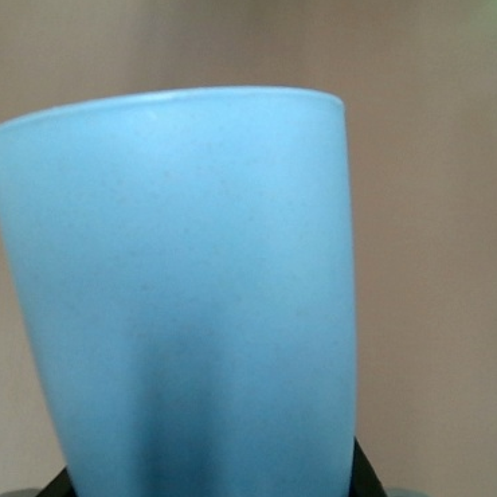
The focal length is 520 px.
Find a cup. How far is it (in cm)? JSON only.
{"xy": [182, 329], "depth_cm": 8.8}
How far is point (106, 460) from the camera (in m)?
0.099
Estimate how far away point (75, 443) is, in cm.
10.3
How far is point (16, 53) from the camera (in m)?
0.488
